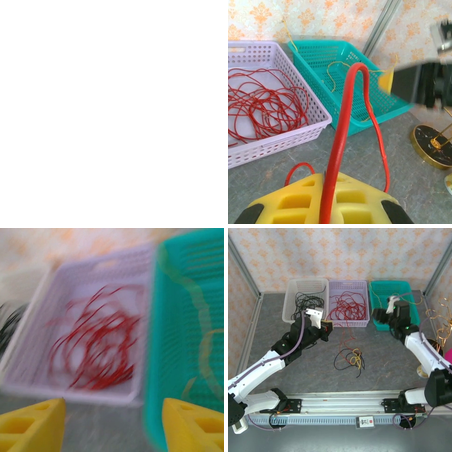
depth to the point at column 296, row 46 (cm): 55.6
nearest to cam (the point at column 398, row 76|the point at column 435, row 201): point at column 398, row 76
depth reading for the point at column 299, row 146 (cm): 42.7
the point at column 314, row 60 observed depth (cm): 63.7
est. distance the point at column 299, row 146 to the point at column 435, row 201 (cm): 36.0
